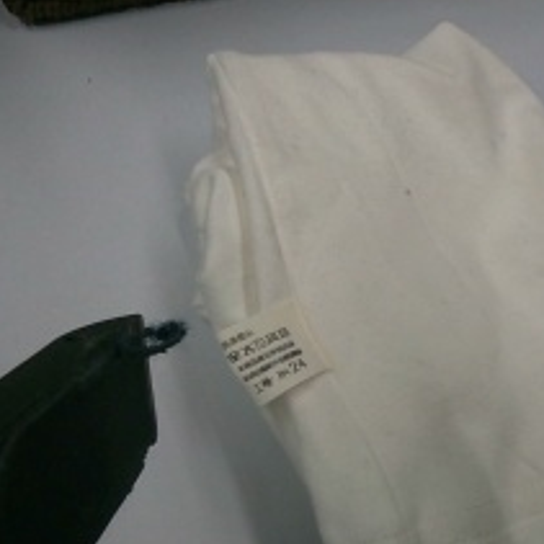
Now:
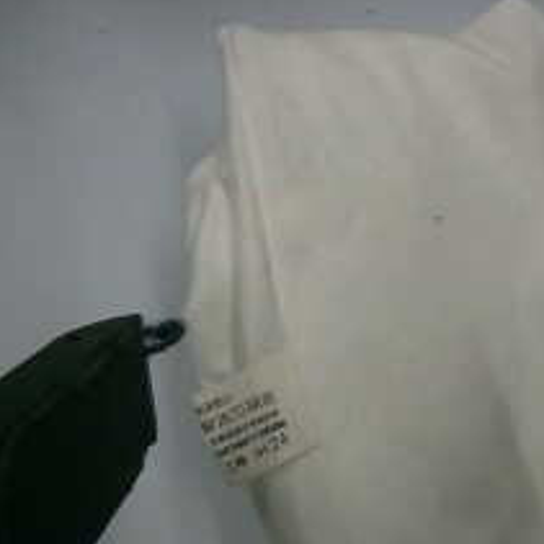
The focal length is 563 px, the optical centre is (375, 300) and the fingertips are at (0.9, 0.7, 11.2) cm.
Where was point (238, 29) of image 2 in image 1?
[225, 53]
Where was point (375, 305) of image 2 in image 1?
[365, 256]
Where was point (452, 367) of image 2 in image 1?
[436, 300]
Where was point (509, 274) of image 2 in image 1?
[471, 233]
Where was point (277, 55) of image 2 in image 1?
[261, 70]
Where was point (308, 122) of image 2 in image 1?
[293, 118]
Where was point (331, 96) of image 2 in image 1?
[309, 99]
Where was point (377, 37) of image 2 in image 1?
[341, 56]
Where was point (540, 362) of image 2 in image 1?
[507, 297]
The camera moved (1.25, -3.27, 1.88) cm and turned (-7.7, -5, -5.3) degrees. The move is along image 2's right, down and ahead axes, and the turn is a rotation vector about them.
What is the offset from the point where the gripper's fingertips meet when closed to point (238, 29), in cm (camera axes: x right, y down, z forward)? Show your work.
In image 1: (225, 53)
Lens distortion: small
Corrected for the turn = (225, 53) rotated by (7.7, 5, 5.3) degrees = (296, -49)
Parallax in y = -49 − 29 = -78 px
Pixels from centre = -49 − 300 = -349 px
Depth = (focal length × move down − pixels from centre × move ahead) / parallax = (563 × (-3.27) − (-349) × 1.88) / (-78) = (-1841.01 − (-656.12)) / (-78) = -1184.89 / (-78) = 15.2 cm
Right of the camera = (x − centre x) × depth / focal length = (238 − 375) × 15.2 / 563 = -3.7 cm
Down from the camera = (y − centre y) × depth / focal length = (29 − 300) × 15.2 / 563 = -7.3 cm
From the fingertips = (right, down, depth) − fingertips = (-3.7, -7.3, 15.2) − (0.9, 0.7, 11.2) = (-4.6, -8.0, 4.0) cm
Would the fingertips close on that exact spot? no
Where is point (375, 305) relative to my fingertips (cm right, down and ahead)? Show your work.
In image 1: (365, 256)
Lens distortion: small
Corrected for the turn = (365, 256) rotated by (7.7, 5, 5.3) degrees = (422, 180)
Parallax in y = 180 − 305 = -125 px
Pixels from centre = 180 − 300 = -120 px
Depth = (focal length × move down − pixels from centre × move ahead) / parallax = (563 × (-3.27) − (-120) × 1.88) / (-125) = (-1841.01 − (-225.6)) / (-125) = -1615.41 / (-125) = 12.9 cm
Right of the camera = (x − centre x) × depth / focal length = (375 − 375) × 12.9 / 563 = 0.0 cm
Down from the camera = (y − centre y) × depth / focal length = (305 − 300) × 12.9 / 563 = 0.1 cm
From the fingertips = (right, down, depth) − fingertips = (0.0, 0.1, 12.9) − (0.9, 0.7, 11.2) = (-0.9, -0.6, 1.7) cm
Would the fingertips close on that exact spot? no
